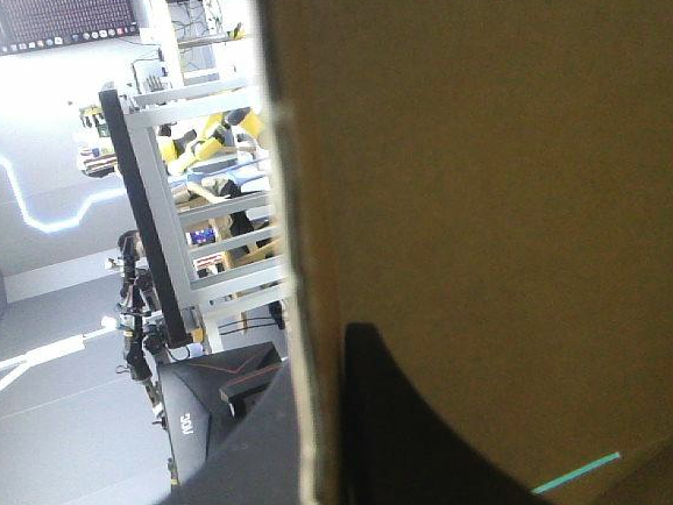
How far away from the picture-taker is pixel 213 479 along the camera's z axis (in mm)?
69

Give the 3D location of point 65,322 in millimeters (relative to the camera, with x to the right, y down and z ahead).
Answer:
(-1766, 457, 3818)

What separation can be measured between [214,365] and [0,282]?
327.1cm

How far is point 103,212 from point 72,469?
76.69 inches

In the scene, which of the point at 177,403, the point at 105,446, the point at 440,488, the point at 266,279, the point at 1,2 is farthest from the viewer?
the point at 1,2

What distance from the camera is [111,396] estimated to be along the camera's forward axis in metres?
3.13

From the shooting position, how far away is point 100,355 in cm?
340.7

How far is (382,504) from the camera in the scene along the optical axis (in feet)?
0.21

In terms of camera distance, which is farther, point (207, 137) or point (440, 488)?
point (207, 137)

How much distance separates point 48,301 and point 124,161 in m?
3.03

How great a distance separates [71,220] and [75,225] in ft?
0.13

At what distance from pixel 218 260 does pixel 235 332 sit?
2.281 feet

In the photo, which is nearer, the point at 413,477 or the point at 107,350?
the point at 413,477

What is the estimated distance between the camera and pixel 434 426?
0.266ft

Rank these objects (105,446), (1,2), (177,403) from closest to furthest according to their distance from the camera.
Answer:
(177,403)
(105,446)
(1,2)

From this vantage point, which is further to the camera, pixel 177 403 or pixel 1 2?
pixel 1 2

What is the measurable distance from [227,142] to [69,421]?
1652 millimetres

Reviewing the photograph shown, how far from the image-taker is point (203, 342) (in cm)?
166.8

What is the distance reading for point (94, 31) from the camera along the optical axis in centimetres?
380.9

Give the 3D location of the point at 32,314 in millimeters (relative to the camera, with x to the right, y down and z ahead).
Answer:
(-2044, 415, 3929)

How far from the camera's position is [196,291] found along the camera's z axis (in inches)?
62.05

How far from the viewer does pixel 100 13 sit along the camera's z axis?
12.415 ft

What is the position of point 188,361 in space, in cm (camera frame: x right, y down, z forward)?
(-38.5, 28.1, 151.7)
